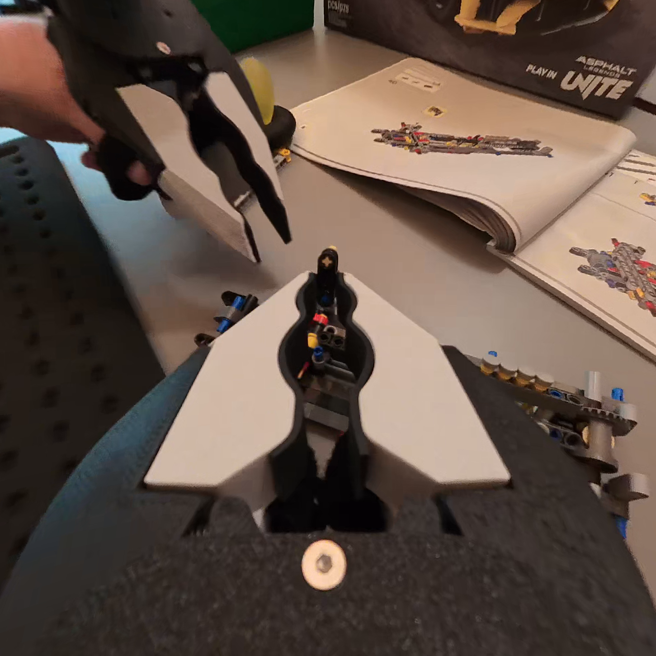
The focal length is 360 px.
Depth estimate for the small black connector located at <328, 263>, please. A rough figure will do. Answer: I'd say 14 cm.
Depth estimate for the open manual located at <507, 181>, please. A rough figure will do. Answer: I'd say 26 cm.
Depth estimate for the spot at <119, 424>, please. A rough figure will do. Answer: I'd say 8 cm.
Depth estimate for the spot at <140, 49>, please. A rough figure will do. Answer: I'd say 17 cm.
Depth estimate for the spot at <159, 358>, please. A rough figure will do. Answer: I'd say 22 cm.
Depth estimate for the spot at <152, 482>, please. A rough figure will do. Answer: I'd say 7 cm.
